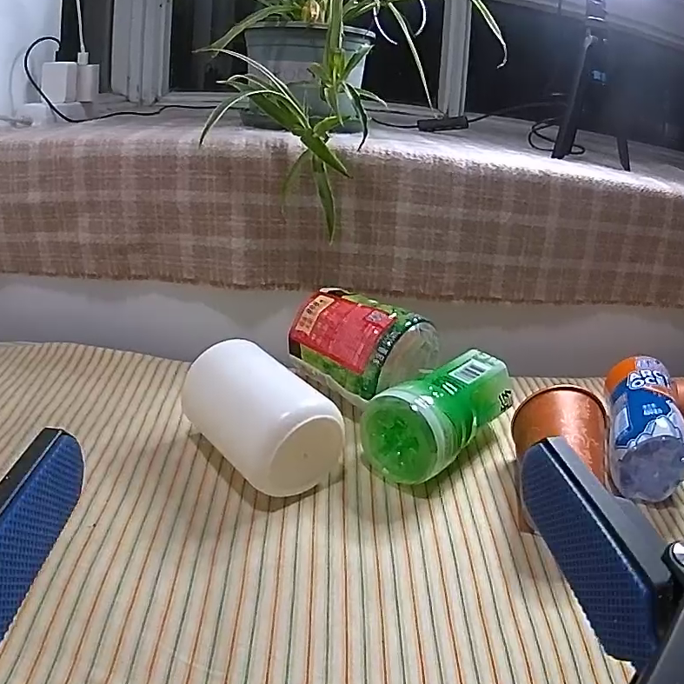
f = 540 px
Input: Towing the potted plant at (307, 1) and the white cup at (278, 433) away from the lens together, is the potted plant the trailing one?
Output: no
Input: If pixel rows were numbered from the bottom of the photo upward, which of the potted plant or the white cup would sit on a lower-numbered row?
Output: the white cup
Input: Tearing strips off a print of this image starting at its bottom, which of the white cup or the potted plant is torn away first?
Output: the white cup
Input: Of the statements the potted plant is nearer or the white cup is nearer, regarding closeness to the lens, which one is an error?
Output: the potted plant is nearer
